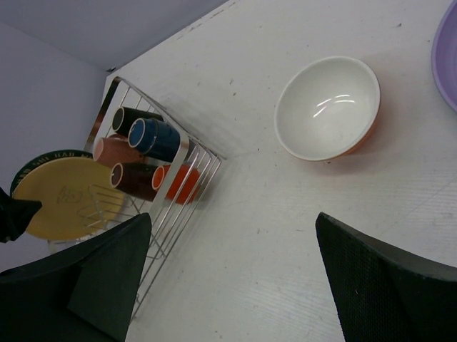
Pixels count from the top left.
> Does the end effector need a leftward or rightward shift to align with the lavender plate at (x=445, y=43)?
right
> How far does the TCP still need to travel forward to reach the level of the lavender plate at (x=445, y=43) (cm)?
about 18.0 centimeters
